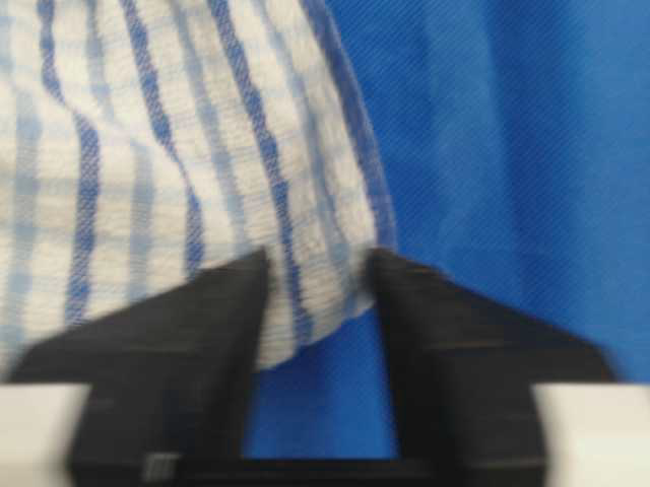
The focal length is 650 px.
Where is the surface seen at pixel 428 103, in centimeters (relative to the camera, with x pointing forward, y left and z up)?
(17.8, -3.2, 3.7)

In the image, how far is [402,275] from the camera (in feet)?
0.438

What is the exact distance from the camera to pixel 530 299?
0.565ft

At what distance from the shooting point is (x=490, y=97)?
17.8 cm

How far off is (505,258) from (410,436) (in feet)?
0.237

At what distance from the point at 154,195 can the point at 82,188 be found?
0.057 feet

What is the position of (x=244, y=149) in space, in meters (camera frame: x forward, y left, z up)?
(0.165, 0.018, 0.023)

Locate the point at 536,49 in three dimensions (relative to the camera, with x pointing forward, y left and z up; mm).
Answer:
(180, -63, 53)

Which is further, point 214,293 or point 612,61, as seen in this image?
point 612,61

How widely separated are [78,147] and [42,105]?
0.015 meters

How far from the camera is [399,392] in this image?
128 mm

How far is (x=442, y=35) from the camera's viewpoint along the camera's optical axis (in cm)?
18.0

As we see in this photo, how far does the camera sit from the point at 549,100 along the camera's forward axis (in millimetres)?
179

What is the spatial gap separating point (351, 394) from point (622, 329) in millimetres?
74

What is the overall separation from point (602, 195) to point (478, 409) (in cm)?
11.0

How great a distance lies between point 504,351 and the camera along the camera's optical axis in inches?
3.62

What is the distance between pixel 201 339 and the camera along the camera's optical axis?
0.101 m

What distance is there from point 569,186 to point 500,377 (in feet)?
0.340

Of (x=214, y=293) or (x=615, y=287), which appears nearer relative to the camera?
(x=214, y=293)

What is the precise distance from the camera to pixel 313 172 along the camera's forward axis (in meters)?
0.165
